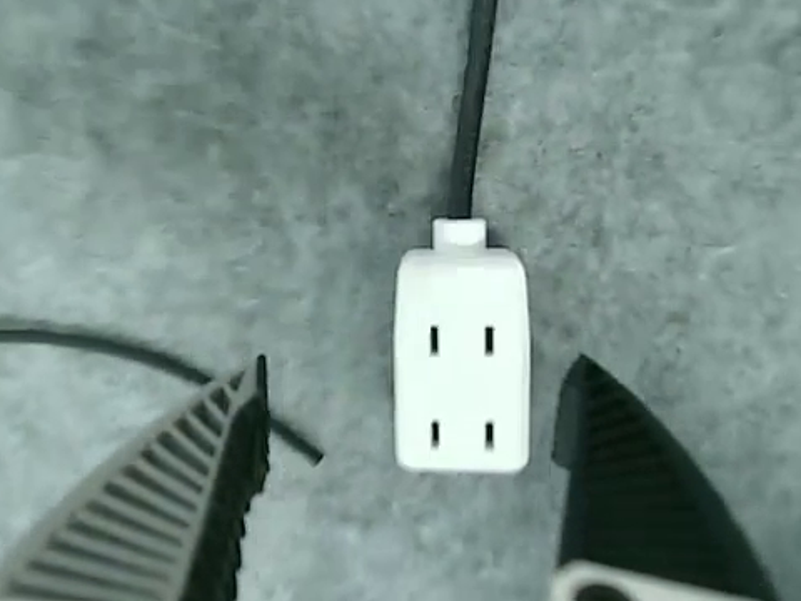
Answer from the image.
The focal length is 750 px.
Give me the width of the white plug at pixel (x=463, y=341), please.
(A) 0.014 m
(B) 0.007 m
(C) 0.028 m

C

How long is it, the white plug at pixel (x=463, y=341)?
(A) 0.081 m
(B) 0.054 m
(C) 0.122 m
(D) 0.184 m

B

